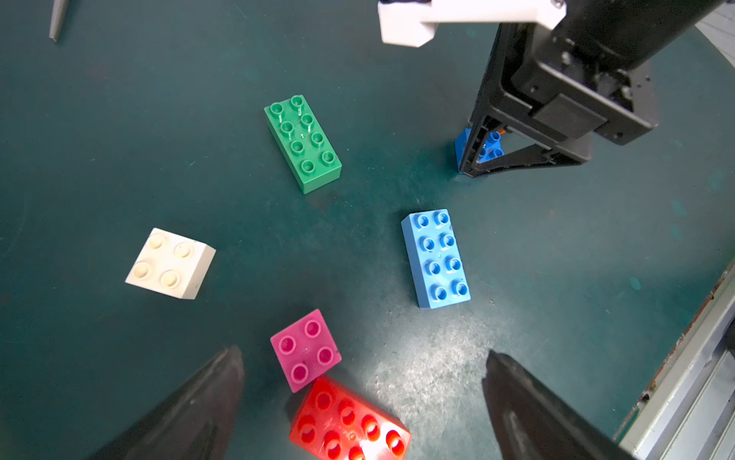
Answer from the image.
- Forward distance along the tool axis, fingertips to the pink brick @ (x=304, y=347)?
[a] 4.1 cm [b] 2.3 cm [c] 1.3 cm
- [a]
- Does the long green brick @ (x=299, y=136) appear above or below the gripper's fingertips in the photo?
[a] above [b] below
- [a]
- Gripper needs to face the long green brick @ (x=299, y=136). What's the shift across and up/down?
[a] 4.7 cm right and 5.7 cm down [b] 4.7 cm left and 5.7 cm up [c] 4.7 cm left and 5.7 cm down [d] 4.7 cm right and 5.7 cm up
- [b]
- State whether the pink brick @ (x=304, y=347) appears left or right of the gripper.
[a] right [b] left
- [b]
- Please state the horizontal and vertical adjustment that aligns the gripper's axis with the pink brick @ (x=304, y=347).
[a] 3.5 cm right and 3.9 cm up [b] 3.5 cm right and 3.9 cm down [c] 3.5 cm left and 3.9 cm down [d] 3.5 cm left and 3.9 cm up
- [c]
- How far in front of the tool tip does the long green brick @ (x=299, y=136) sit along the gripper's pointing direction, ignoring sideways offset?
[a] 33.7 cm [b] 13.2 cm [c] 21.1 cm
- [b]
